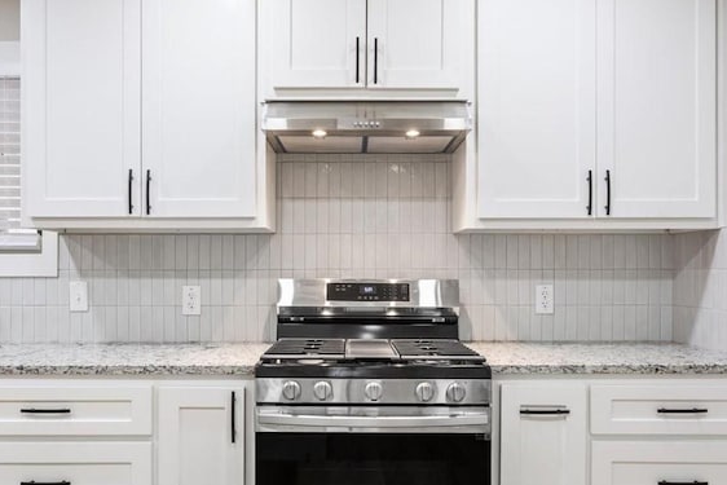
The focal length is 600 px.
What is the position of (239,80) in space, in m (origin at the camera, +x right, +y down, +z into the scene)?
(-0.43, -0.57, 2.13)

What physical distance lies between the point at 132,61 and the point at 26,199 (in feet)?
2.03

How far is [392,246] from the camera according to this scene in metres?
2.48

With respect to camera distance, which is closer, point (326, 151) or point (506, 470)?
point (506, 470)

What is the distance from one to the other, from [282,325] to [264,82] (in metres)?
0.93

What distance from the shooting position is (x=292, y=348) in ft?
6.85

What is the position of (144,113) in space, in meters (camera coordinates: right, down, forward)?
(-0.77, -0.46, 2.13)

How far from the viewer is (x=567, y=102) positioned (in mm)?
2133

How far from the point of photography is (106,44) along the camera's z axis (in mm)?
2134

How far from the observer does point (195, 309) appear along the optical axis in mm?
2463

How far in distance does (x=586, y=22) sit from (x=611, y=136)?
41 cm

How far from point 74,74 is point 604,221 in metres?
1.95

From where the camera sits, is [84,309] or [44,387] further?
[84,309]

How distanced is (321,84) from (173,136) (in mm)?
551

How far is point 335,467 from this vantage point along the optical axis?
1831 millimetres

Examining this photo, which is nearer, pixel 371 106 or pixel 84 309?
pixel 371 106

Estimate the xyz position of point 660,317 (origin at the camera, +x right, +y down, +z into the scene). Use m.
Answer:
(1.23, 0.31, 2.49)

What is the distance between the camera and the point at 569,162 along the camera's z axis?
6.99ft

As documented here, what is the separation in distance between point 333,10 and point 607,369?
59.5 inches

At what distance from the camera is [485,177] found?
7.00 ft

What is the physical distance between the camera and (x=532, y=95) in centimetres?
213
